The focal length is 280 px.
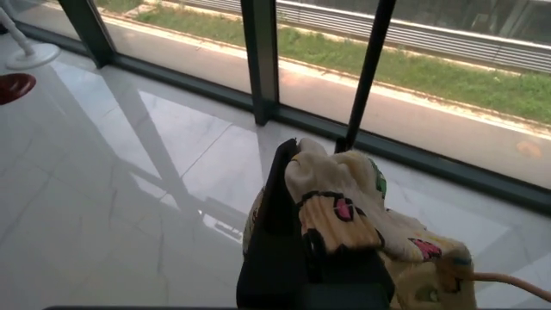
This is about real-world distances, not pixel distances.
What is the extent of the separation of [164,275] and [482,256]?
42.52 inches

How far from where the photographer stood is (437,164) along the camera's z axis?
44.46 inches

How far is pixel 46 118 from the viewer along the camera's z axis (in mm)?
1426

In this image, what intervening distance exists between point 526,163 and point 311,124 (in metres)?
0.819

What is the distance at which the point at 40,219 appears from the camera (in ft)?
3.520

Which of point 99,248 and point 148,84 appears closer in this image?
point 99,248

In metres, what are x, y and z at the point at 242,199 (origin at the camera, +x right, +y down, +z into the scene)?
(-0.124, 0.174, 1.117)

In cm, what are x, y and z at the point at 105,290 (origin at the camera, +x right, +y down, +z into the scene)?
(-55.8, 44.8, 92.5)

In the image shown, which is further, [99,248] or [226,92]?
[226,92]

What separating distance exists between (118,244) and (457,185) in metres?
1.310

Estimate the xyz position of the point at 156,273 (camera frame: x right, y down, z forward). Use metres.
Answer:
(-0.400, 0.402, 0.953)

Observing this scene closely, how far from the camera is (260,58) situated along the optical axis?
109.9 cm

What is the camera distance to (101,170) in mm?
1214

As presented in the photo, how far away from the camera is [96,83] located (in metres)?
1.586

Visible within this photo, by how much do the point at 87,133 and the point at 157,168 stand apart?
17.98 inches

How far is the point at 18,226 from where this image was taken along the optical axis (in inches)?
41.70

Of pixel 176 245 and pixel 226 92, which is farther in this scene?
pixel 226 92

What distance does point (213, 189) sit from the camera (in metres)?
1.145

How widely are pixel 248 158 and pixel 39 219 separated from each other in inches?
33.00

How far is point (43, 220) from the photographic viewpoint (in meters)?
1.072

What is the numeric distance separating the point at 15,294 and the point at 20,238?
0.676 feet
